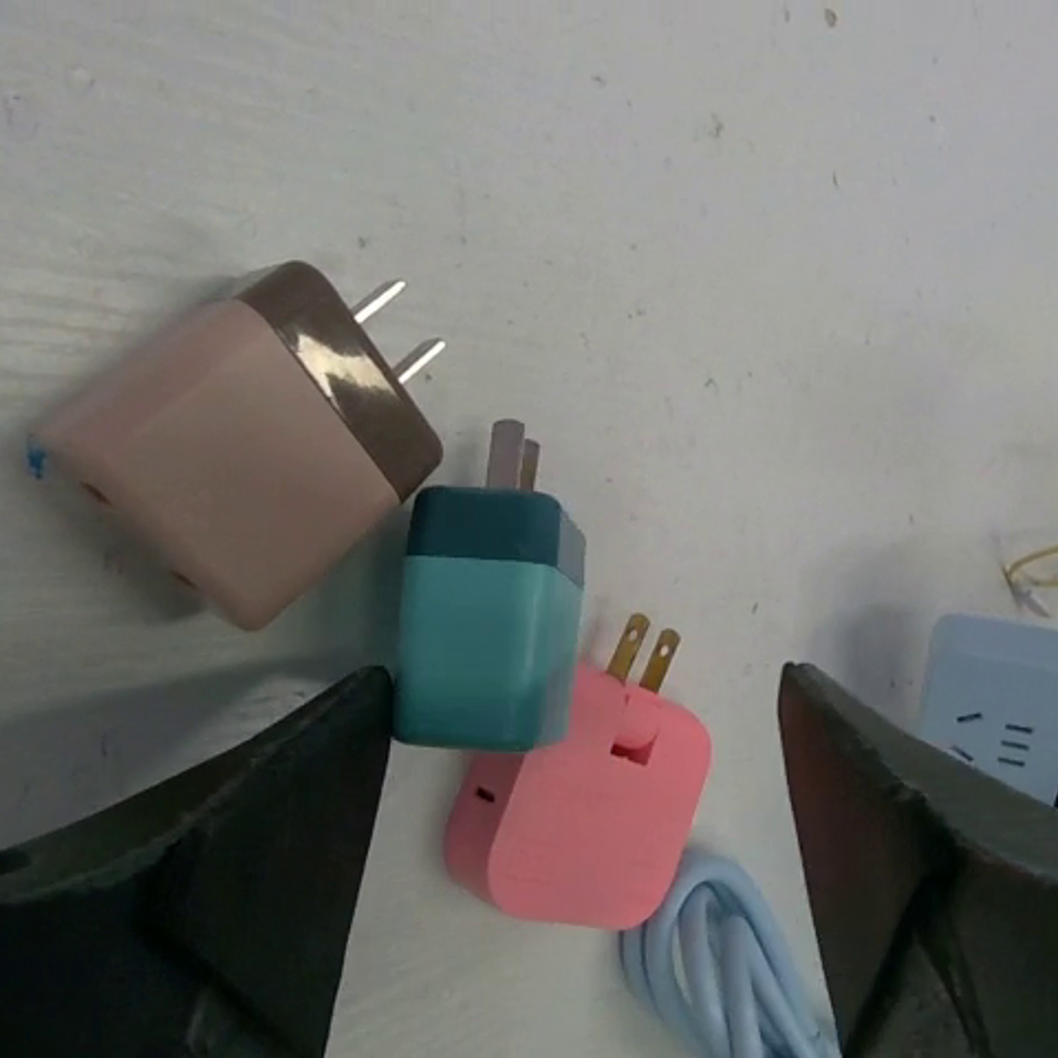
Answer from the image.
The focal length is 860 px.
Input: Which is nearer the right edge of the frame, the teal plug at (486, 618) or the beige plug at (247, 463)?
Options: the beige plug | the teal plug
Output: the teal plug
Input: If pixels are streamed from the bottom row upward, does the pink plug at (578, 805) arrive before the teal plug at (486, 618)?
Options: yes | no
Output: yes
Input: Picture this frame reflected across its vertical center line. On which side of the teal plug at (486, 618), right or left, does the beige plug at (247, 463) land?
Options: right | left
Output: right
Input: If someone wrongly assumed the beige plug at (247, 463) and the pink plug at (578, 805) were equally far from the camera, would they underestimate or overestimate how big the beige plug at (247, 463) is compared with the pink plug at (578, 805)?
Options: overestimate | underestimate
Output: overestimate
